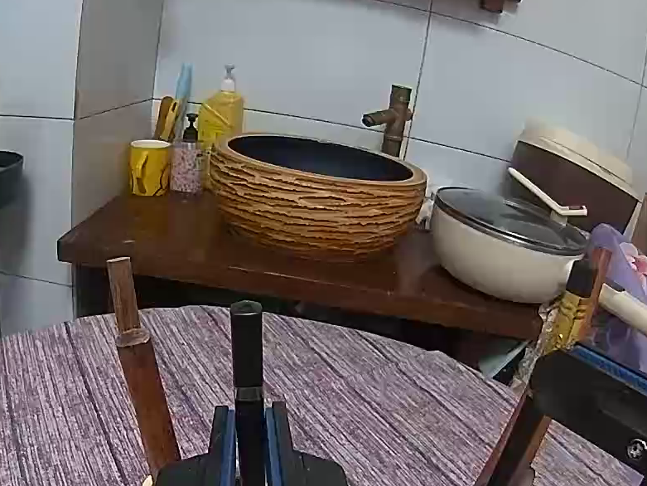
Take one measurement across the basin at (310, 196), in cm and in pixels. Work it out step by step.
Physical size ≈ 34.4 cm
Edge pixels: (208, 176), (415, 217)
Size in pixels = √((415 - 208)² + (217 - 176)²) = 211 px
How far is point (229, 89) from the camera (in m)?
1.02
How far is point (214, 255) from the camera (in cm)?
77.9
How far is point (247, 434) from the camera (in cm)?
11.5
